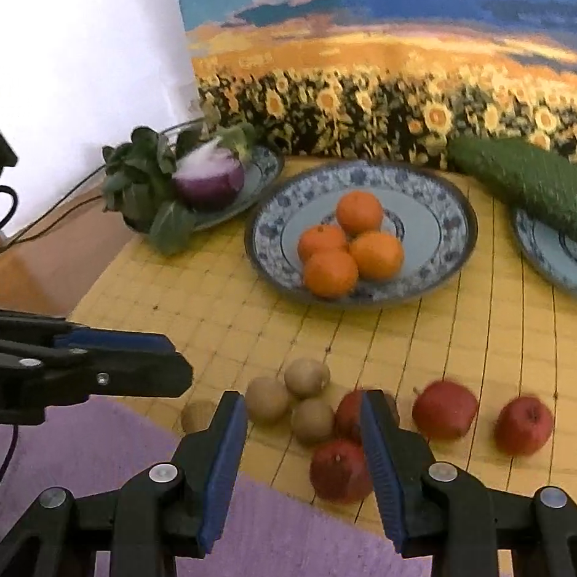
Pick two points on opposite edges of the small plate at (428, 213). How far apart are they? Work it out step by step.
Physical span ≈ 17.2 cm
Edge pixels: (245, 234), (477, 234)
Span in the image = 477 - 245 = 232 px
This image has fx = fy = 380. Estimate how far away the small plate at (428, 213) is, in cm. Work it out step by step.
Distance from the camera = focal length × physical span / span in the image = 380 × 17.2 / 232 = 28.2 cm
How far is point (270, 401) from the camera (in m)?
0.187
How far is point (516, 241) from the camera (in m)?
0.260
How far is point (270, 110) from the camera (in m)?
0.375
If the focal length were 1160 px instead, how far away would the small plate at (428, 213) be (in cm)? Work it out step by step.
Distance from the camera = focal length × physical span / span in the image = 1160 × 17.2 / 232 = 86.0 cm
